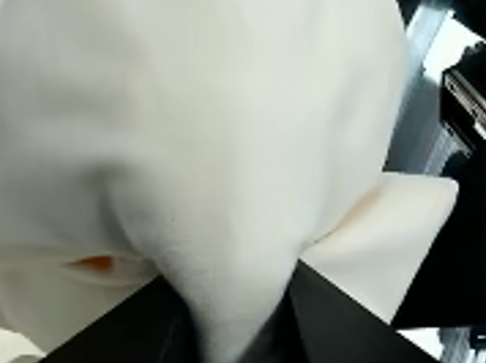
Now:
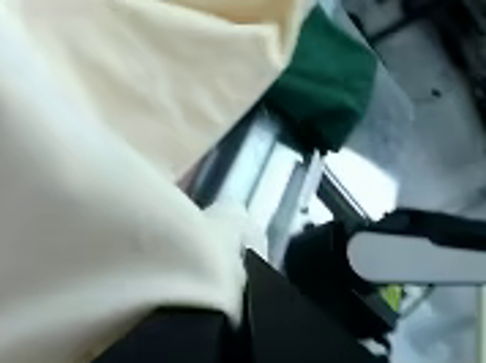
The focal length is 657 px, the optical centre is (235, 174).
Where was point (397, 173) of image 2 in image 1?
out of view
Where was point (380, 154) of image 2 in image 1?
out of view
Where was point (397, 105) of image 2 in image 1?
out of view
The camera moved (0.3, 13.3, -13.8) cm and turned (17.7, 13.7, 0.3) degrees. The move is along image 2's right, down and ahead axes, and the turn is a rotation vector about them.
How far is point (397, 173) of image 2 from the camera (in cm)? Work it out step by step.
Same point in image 1: out of view, so can't triangulate
Estimated depth ≈ 104.3 cm
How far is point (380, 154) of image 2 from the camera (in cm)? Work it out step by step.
Same point in image 1: out of view, so can't triangulate
Estimated depth ≈ 102.6 cm
